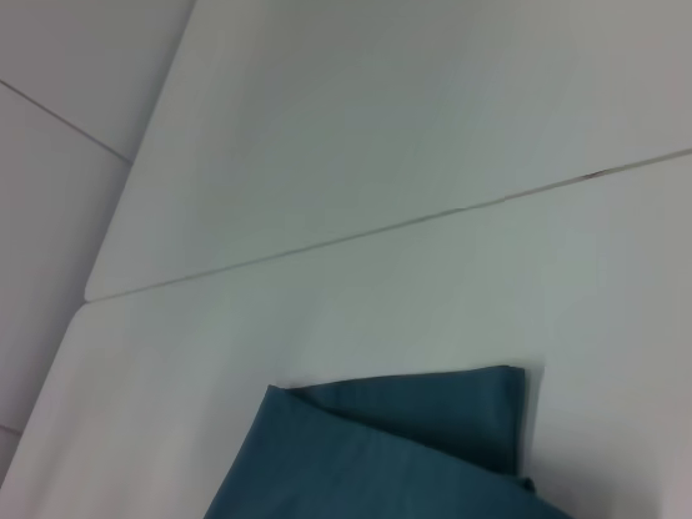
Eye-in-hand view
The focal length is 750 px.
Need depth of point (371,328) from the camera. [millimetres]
542 millimeters from the camera.
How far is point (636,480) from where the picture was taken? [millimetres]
The depth is 357 millimeters.
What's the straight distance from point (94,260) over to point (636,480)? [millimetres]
Best guess: 839 millimeters.
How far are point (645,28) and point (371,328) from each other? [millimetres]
About 268 millimeters, straight-line.
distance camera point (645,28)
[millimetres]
Approximately 488 millimeters.
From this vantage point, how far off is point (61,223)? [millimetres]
Around 1013 millimeters.
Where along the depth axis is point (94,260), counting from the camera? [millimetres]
Its depth is about 1038 millimeters.
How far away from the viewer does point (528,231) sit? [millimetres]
I'd say 478 millimeters.
